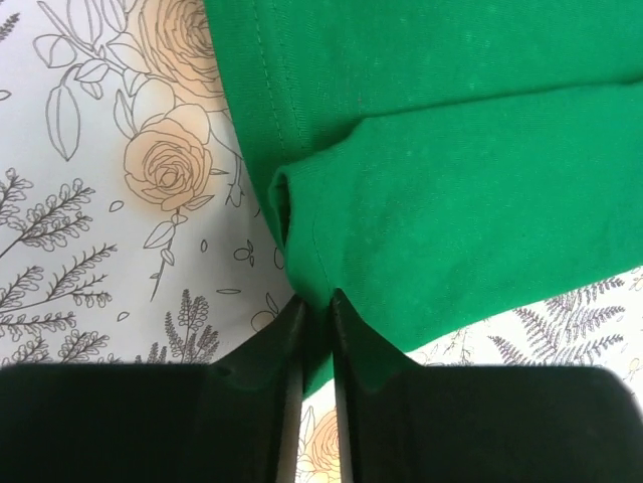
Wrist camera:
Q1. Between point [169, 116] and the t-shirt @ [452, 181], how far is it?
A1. 11 cm.

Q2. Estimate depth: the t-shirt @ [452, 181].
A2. 16 cm.

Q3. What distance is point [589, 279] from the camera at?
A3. 20 cm.

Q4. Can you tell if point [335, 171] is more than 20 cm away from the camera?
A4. Nope.

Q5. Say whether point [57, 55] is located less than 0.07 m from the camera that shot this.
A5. Nope.

